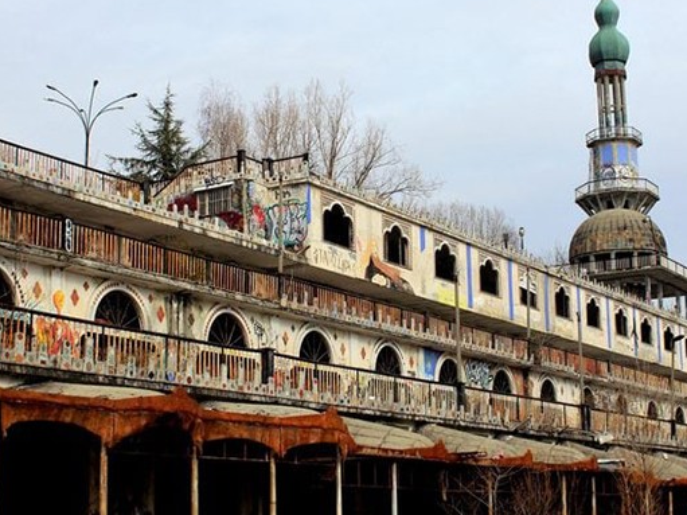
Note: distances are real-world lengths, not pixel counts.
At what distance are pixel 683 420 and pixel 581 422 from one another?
2219 centimetres

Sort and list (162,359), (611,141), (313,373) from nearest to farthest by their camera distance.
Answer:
1. (162,359)
2. (313,373)
3. (611,141)

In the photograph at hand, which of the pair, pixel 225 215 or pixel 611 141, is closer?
pixel 225 215

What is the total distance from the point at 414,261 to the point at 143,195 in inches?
495

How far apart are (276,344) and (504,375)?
16157 mm

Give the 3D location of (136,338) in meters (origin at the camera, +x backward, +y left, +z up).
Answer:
(-24.34, 4.18, -1.63)

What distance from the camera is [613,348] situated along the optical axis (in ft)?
181

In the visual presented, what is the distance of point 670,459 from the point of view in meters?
37.8

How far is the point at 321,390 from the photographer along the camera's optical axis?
29448mm

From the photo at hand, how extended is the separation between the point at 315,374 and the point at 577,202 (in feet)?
140

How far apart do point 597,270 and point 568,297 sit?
12.7m

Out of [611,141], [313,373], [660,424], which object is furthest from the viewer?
[611,141]

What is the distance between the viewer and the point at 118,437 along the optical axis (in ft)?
61.3

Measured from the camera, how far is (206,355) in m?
26.1

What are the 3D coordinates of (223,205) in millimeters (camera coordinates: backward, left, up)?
(-34865, 3456, 1514)

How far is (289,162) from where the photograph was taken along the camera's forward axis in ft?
135

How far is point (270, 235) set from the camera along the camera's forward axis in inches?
1348

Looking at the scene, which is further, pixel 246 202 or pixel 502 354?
pixel 502 354

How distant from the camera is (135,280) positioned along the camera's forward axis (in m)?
27.3

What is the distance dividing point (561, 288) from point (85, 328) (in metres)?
31.5

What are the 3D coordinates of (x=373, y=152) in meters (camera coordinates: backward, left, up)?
(-56.35, -1.38, 4.90)

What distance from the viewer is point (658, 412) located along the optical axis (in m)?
58.5

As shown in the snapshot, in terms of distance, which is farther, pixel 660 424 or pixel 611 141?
pixel 611 141
